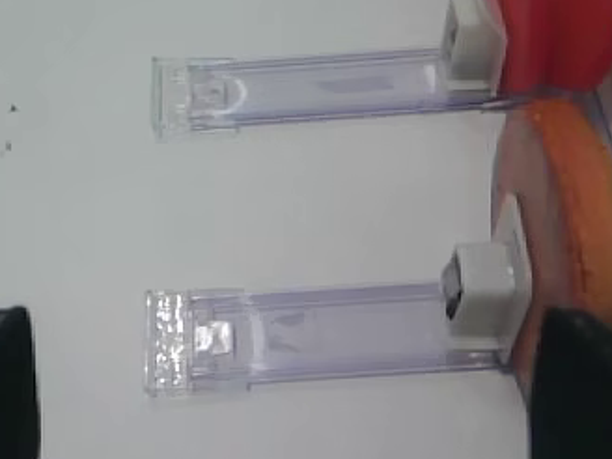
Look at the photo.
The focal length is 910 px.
<question>From this vantage point, how far off is the spot at 144,385? Measure in cm. Reply in plain English.</question>
<answer>The camera sees the spot at 144,385 at a depth of 33.0 cm.</answer>
<question>What's the distance from my viewpoint to the spot at 441,90? Measure in cm. Reply in plain English.</question>
<answer>The spot at 441,90 has a depth from the camera of 39.2 cm.</answer>
<question>How much distance separates the camera from the spot at 484,55? Measure in cm. Reply in plain English.</question>
<answer>The spot at 484,55 sits 36.9 cm from the camera.</answer>
<question>How far is the spot at 211,181 from where the picture was taken? Measure in cm. Reply in plain English.</question>
<answer>The spot at 211,181 lies at roughly 37.2 cm from the camera.</answer>
